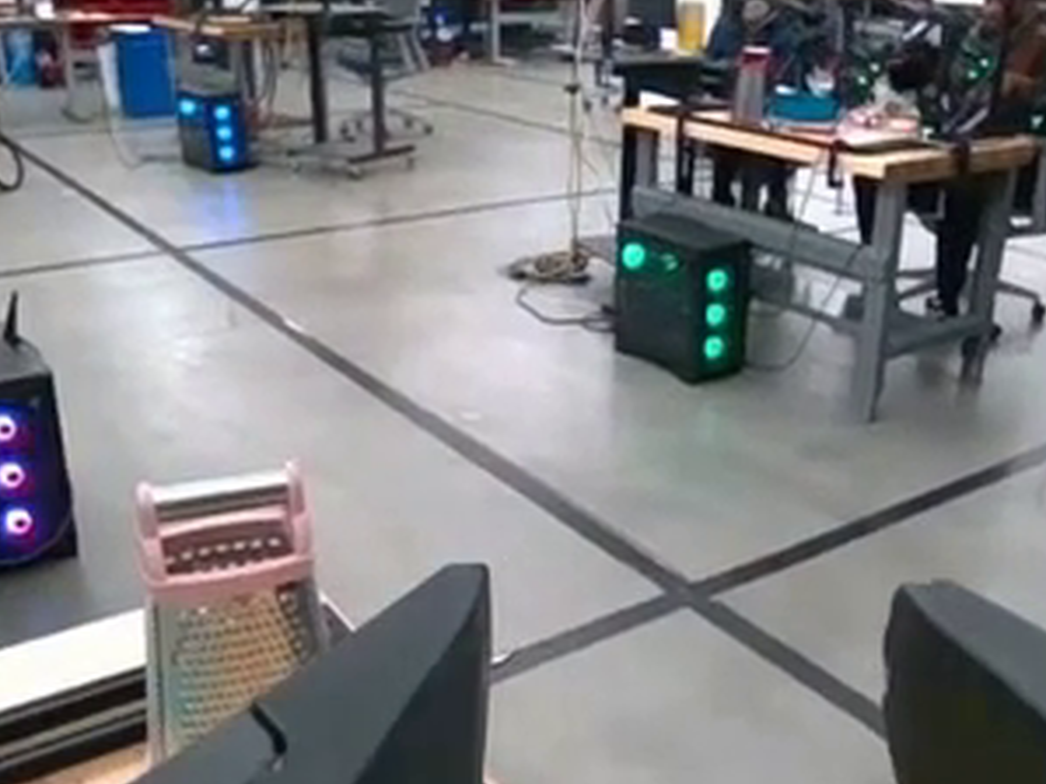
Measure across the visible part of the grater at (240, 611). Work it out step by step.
Actual size ~ 11.5 cm
Edge pixels: (147, 623), (321, 601)
Size in the image = sqrt((321 - 147)**2 + (623 - 601)**2) = 175 px
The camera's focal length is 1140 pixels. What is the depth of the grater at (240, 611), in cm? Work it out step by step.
Depth = focal length * actual size / size in the image = 1140 * 11.5 / 175 = 74.9 cm
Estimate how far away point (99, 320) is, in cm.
424.6
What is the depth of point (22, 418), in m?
2.533
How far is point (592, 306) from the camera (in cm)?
456.7
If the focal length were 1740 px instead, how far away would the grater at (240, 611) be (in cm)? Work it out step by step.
Depth = focal length * actual size / size in the image = 1740 * 11.5 / 175 = 114.3 cm
